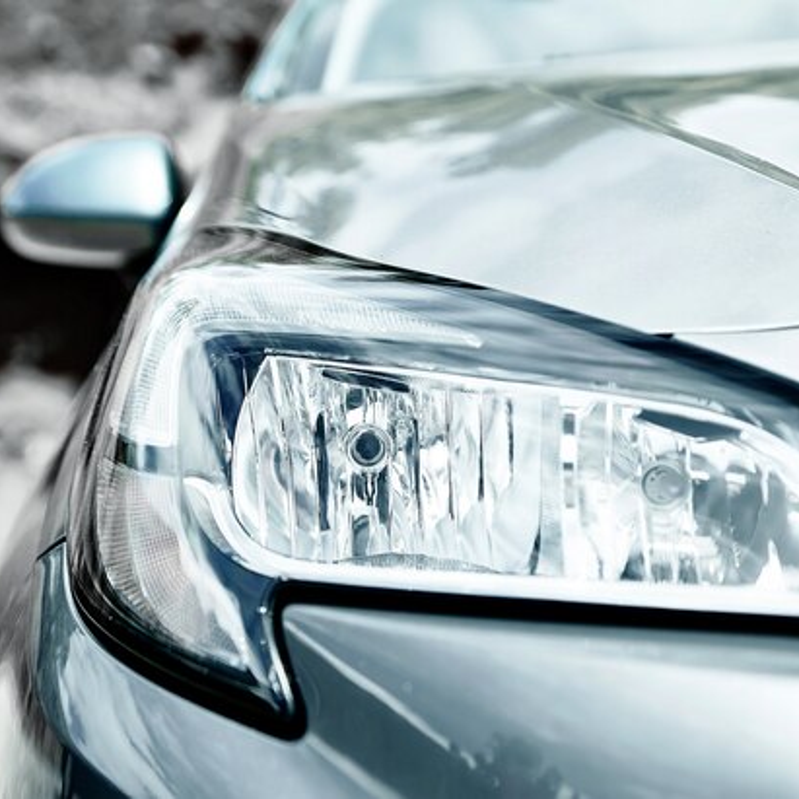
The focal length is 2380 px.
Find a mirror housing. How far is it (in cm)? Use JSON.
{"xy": [92, 201], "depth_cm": 252.1}
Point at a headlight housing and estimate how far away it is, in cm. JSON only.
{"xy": [477, 471], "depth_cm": 157.6}
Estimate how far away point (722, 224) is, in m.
1.70
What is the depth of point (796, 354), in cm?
157.8
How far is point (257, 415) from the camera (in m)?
1.60
